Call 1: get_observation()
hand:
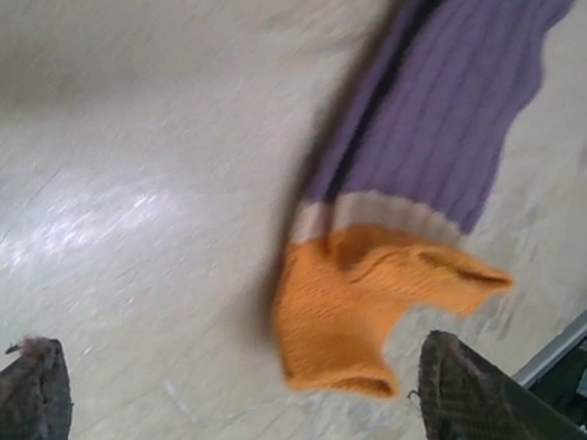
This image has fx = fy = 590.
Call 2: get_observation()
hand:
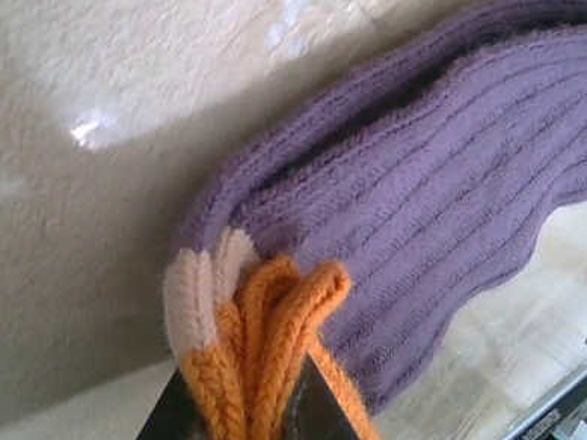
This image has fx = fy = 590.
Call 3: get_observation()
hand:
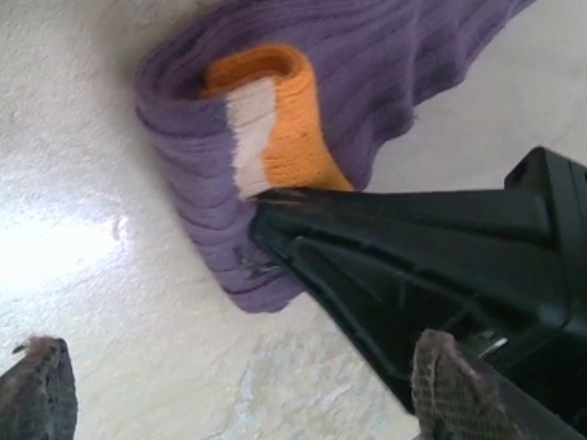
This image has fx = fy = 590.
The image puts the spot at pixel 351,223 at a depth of 6 inches.
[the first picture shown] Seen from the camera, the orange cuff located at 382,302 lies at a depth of 8 inches.
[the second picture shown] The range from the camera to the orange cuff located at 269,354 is 3 inches.
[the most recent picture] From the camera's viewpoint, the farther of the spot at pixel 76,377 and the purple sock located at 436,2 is the purple sock located at 436,2.
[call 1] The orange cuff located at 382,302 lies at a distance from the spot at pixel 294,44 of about 4 inches.
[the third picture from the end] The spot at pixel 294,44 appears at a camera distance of 6 inches.
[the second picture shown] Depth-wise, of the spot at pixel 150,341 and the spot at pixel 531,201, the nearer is the spot at pixel 150,341.
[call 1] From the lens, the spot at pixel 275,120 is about 6 inches away.
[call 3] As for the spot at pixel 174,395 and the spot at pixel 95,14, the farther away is the spot at pixel 174,395.
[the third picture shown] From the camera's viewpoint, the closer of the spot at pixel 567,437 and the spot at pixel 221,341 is the spot at pixel 567,437.
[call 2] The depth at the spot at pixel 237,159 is 3 inches.
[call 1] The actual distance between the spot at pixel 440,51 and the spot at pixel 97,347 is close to 5 inches.
